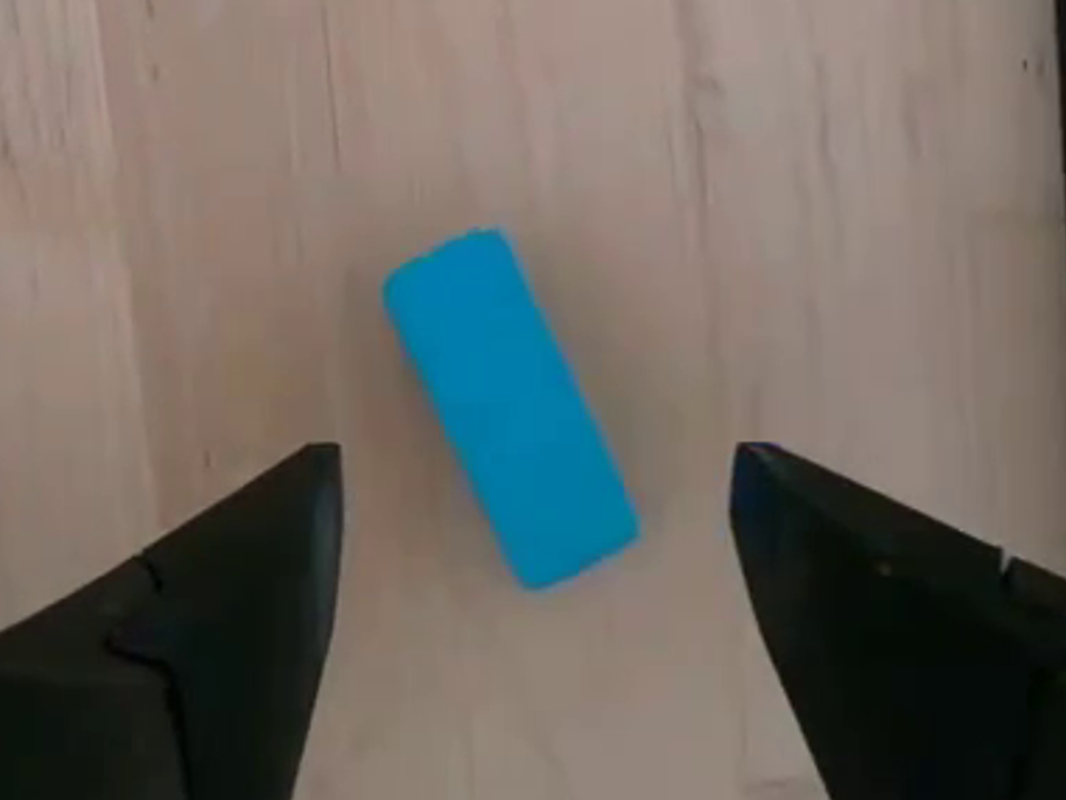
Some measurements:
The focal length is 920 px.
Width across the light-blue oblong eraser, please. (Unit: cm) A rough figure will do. approx. 2 centimeters
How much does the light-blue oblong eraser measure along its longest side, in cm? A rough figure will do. approx. 6 centimeters
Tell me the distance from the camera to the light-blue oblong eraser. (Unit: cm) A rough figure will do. approx. 14 centimeters
